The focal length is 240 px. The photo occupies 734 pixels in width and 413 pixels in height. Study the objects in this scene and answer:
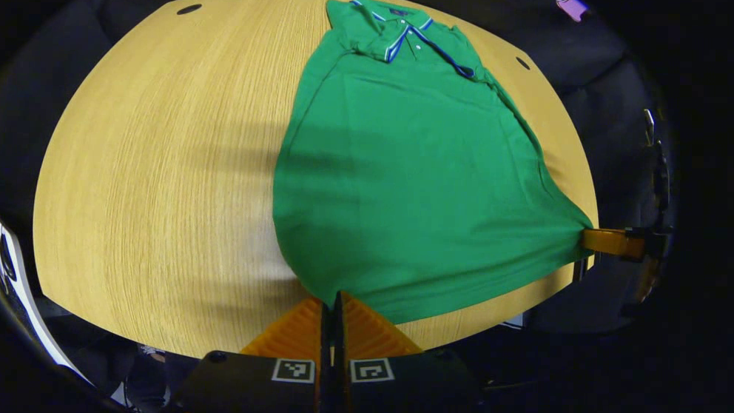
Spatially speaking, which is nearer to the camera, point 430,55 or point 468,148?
point 468,148

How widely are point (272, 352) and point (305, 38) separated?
0.356 metres

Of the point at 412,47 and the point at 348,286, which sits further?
the point at 412,47

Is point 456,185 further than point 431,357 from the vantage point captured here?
Yes

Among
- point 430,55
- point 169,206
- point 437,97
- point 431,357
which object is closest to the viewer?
point 431,357

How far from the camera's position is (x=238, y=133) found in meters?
0.174

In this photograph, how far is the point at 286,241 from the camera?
169 millimetres

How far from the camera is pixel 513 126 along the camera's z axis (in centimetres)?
28.8

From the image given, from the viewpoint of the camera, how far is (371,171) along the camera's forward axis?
20.2cm

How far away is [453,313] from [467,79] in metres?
0.352

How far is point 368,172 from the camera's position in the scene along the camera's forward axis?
20.1cm

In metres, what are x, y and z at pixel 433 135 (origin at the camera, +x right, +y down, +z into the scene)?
(0.072, -0.084, 0.234)

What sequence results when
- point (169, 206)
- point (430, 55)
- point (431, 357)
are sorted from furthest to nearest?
point (430, 55)
point (169, 206)
point (431, 357)

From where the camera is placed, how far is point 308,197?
18.1 cm

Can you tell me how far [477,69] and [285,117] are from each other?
33.5 cm

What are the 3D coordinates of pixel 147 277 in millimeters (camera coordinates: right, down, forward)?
(-176, 70, 123)

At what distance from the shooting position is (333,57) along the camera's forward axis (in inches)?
8.71

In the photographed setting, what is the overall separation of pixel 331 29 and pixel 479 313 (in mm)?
443

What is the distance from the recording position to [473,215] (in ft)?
0.746

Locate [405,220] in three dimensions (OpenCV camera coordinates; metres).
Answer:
(0.033, 0.013, 0.202)

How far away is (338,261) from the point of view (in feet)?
0.579

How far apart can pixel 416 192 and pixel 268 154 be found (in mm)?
135

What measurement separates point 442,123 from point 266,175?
0.637 feet
